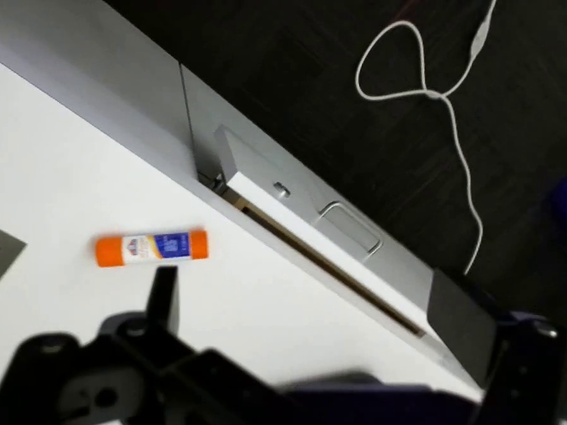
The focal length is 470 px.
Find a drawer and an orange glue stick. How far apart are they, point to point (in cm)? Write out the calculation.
Drawer: pixel (332, 237), depth ≈ 57.1 cm
Orange glue stick: pixel (151, 248), depth ≈ 43.9 cm
Difference in the image plane ≈ 20.4 cm
Depth difference = 57.1 − 43.9 = 13.2 cm
Distance = √(difference in the image plane² + depth difference²) = √(20.4² + 13.2²) = 24.3 cm
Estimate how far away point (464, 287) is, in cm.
13.9
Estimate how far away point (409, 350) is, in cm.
58.2
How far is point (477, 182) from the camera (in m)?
1.587
